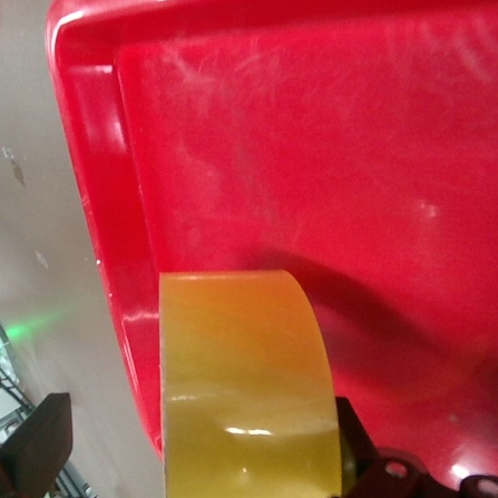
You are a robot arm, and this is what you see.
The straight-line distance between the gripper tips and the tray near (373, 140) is 0.11 meters.
